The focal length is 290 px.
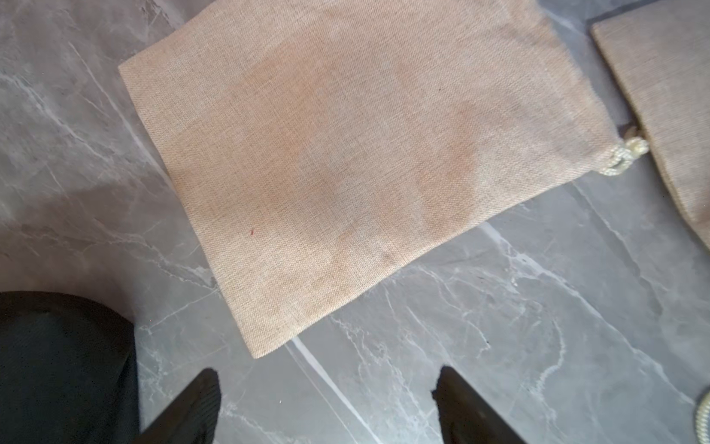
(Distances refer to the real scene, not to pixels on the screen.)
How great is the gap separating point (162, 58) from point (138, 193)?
8.9cm

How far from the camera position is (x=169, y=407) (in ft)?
0.237

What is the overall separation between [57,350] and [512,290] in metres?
0.228

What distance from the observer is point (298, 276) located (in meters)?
0.177

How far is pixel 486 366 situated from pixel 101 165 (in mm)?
282

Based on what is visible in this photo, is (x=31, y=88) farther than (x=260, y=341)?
Yes

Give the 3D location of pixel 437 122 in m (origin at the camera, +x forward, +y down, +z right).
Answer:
(0.178, -0.056, 0.049)

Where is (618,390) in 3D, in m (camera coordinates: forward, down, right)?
(0.170, 0.085, 0.141)

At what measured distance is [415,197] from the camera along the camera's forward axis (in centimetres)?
17.7

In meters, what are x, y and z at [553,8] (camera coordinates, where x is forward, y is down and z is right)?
(0.184, -0.120, 0.118)

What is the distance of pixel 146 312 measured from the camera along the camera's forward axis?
0.184m

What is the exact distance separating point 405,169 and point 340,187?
0.135ft

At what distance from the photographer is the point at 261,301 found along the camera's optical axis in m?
0.177

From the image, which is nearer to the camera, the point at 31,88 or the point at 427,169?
the point at 427,169

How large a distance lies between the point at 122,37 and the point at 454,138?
0.243 meters

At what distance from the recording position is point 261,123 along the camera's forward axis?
0.604ft

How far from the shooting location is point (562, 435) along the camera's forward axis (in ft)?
0.558

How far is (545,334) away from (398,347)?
0.082m

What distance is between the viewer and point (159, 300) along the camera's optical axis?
18.4 cm

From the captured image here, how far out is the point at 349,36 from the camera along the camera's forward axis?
0.184 meters

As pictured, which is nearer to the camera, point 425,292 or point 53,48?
point 425,292
